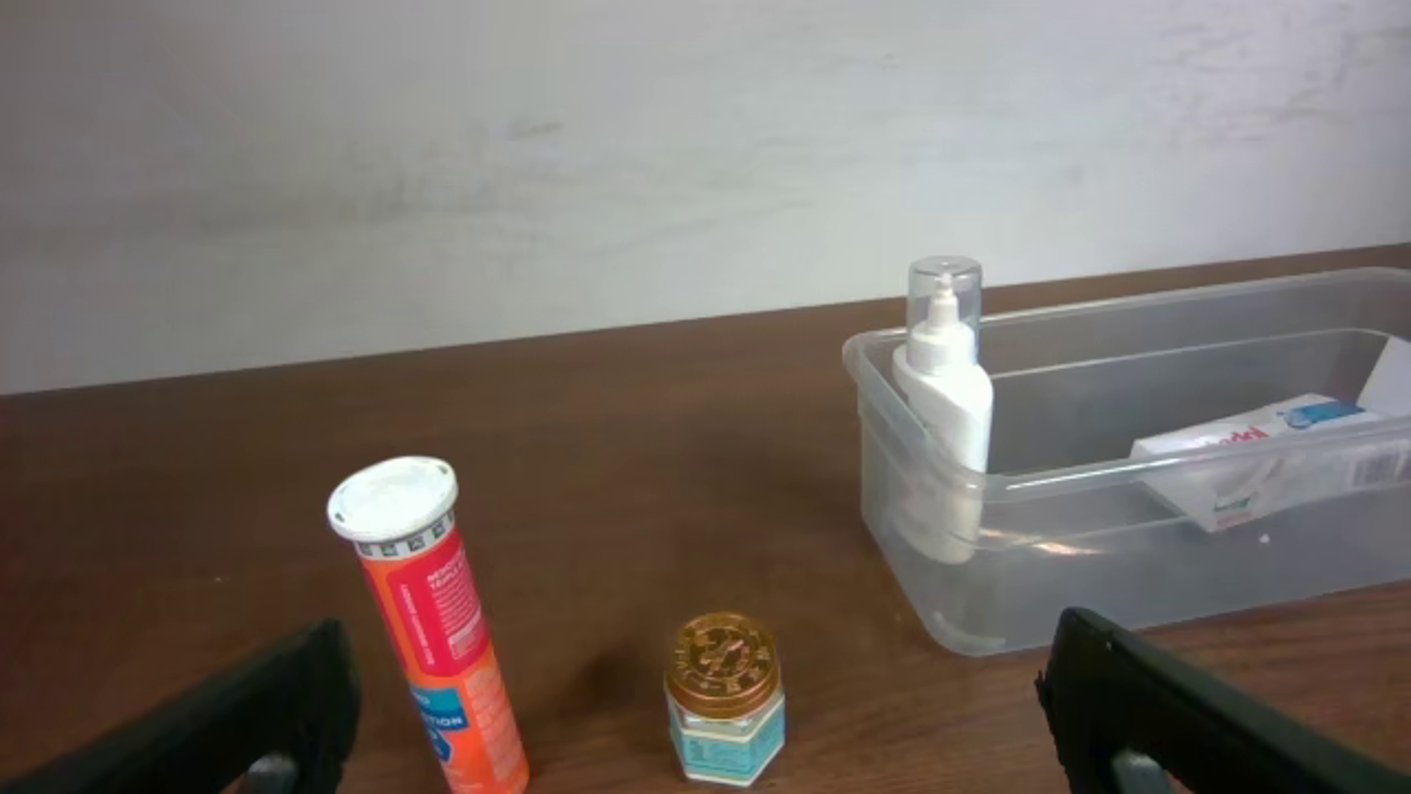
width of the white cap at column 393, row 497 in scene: 3.4 cm
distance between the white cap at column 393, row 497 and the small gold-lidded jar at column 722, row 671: 12.0 cm
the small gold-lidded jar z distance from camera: 24.1 cm
